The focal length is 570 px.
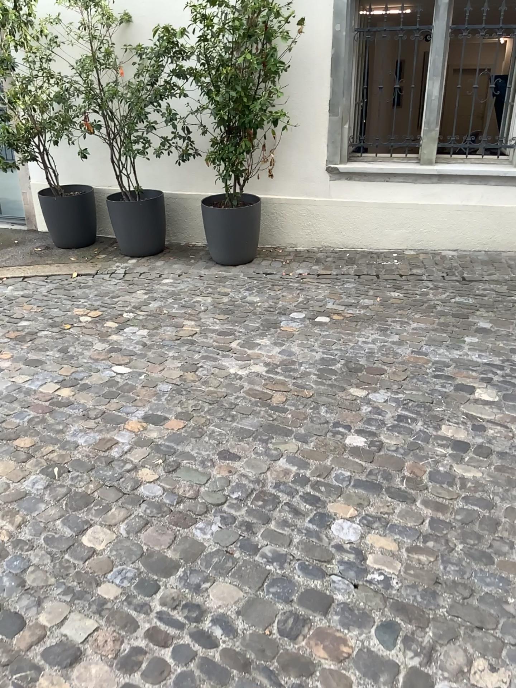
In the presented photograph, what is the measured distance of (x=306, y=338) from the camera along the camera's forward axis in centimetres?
357

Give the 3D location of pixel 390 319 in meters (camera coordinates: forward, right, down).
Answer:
(3.82, 0.89, -0.11)

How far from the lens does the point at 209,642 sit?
1.65 metres

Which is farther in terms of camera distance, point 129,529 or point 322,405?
point 322,405

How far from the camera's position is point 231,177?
4922mm

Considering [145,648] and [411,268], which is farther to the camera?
[411,268]

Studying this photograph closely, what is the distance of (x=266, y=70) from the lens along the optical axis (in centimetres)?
447

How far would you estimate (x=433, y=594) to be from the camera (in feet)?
5.79

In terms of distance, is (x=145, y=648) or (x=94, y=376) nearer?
(x=145, y=648)

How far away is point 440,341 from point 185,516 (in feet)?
6.59

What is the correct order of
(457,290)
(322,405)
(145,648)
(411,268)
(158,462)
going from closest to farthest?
(145,648) → (158,462) → (322,405) → (457,290) → (411,268)

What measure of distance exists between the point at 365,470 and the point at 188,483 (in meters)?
0.73

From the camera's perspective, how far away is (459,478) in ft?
7.45

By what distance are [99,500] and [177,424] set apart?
57cm

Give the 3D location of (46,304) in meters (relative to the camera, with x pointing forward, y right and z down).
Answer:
(4.36, -1.61, -0.25)

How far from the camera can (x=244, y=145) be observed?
188 inches

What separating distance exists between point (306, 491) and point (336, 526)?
0.22 metres

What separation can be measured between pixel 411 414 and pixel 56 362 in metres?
2.04

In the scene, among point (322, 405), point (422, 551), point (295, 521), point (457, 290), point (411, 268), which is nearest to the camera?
point (422, 551)

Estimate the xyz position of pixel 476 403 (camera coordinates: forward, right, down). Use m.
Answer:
(2.78, 1.06, 0.32)

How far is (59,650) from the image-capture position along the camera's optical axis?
1.65 m

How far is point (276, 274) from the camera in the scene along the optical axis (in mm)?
4836

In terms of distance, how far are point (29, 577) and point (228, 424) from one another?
3.55 feet
